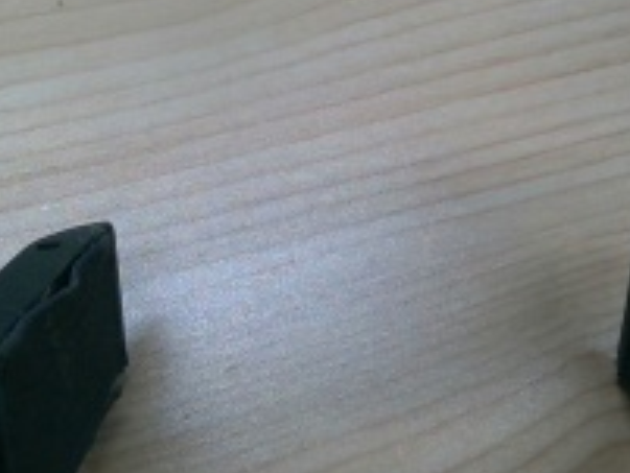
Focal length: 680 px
Measured point to point, the surface at x=340, y=126 and the surface at x=293, y=446 are 2.2 inches apart.
Measured point to point, the surface at x=443, y=308 and the surface at x=26, y=440 are 2.5 inches apart.
Measured point to point, the surface at x=477, y=164 and the surface at x=355, y=145 are 0.9 inches apart.
